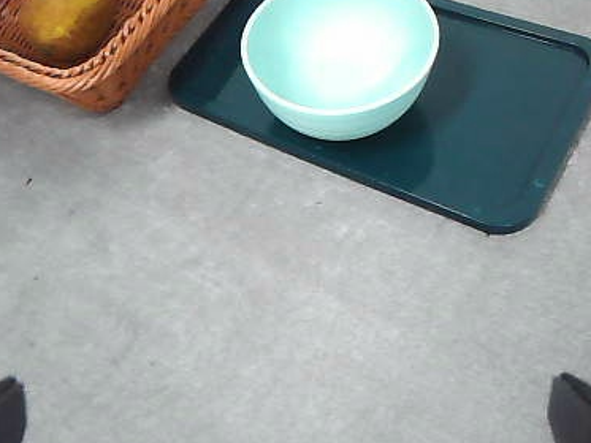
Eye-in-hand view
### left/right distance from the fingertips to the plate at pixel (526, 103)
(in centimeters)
15.4 centimeters to the right to line up with the plate at pixel (526, 103).

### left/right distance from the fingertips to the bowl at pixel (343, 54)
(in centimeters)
3.8 centimeters to the right to line up with the bowl at pixel (343, 54).

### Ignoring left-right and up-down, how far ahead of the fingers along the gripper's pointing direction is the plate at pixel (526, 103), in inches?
Approximately 14.0 inches.

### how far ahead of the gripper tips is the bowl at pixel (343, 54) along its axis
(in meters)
0.391 meters.

